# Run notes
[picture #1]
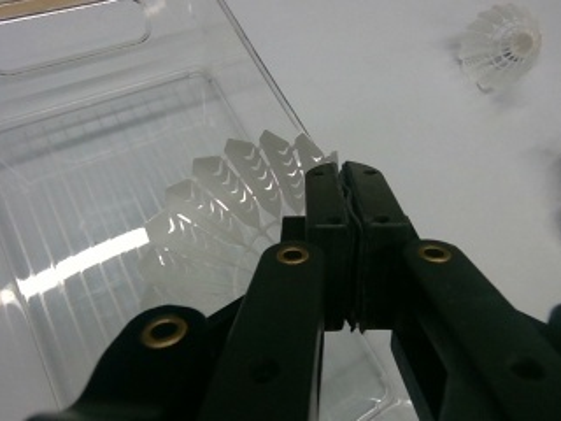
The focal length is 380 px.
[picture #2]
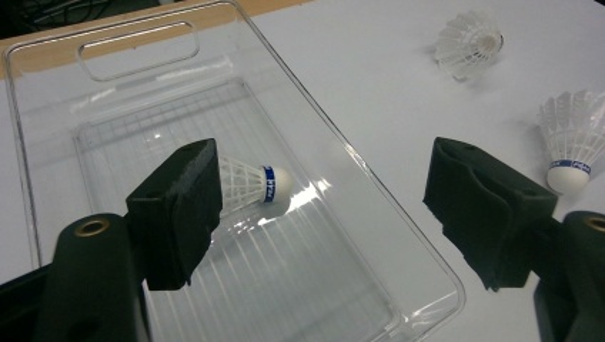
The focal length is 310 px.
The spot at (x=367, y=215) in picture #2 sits 0.235 metres from the camera.
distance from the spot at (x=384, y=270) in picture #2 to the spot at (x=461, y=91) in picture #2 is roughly 0.217 metres
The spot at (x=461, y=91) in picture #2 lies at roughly 0.323 metres from the camera.
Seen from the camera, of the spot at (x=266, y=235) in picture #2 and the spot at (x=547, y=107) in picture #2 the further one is the spot at (x=547, y=107) in picture #2.
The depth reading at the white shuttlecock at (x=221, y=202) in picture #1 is 0.172 metres.
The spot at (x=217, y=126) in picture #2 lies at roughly 0.269 metres from the camera.
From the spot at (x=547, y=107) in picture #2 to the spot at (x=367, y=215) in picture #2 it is 0.194 metres.
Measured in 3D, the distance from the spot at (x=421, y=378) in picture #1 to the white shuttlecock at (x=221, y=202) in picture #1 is 0.120 metres.
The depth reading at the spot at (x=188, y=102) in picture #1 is 0.269 metres.
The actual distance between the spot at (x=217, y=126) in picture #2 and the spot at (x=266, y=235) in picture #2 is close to 0.110 metres.
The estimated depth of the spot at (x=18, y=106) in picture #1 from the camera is 0.253 metres.
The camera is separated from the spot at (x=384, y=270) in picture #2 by 0.213 metres.
